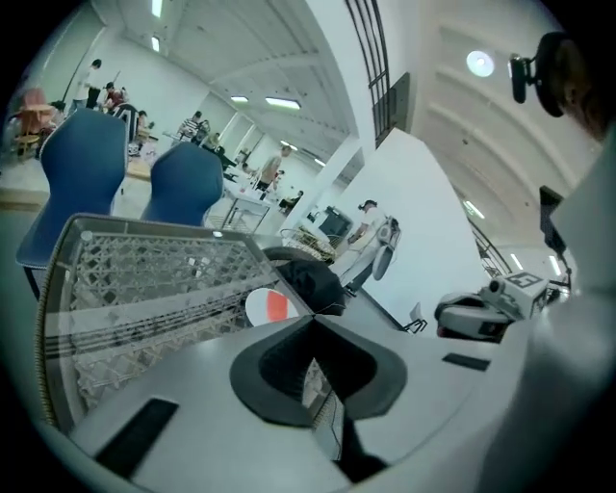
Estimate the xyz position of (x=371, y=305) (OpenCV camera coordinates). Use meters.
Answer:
(1.354, 1.323, 2.933)

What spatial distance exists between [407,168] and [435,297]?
9.867 feet

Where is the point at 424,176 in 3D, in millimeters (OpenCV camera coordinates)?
(2642, -1588, 2631)

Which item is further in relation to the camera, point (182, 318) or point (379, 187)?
point (379, 187)

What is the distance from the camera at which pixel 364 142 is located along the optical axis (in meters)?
2.45

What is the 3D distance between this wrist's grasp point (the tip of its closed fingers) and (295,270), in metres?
0.72

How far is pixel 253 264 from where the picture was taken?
0.51m

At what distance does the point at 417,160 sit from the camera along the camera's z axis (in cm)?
267.9

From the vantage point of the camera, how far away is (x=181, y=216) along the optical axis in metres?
0.72

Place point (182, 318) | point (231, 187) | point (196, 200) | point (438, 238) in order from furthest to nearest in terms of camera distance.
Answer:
point (438, 238), point (231, 187), point (196, 200), point (182, 318)

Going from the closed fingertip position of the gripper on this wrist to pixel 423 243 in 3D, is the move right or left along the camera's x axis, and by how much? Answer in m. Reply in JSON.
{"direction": "right", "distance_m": 2.463}

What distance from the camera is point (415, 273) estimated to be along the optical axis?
2765mm

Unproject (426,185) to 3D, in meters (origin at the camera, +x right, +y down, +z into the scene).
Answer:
(2.649, -1.370, 2.622)

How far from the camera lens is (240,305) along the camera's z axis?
33.8 cm

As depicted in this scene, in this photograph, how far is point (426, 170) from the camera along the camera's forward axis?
8.540ft

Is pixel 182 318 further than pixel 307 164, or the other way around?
pixel 307 164

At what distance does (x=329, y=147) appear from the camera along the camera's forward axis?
13.627 feet

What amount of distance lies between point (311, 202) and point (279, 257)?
2.07 m

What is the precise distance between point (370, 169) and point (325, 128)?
157.6cm

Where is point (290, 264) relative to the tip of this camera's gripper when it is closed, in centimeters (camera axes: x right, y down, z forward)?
(-11.5, 4.9, 68.1)

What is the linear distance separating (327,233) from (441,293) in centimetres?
292.3

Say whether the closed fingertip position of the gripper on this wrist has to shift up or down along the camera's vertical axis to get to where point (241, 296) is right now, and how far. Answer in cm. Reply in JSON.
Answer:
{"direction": "down", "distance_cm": 8.5}

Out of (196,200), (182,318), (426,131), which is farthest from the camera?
(426,131)

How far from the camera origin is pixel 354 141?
2.33 meters

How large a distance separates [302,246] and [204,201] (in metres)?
1.01

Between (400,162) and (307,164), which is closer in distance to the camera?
(400,162)

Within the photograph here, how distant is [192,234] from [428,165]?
14.006ft
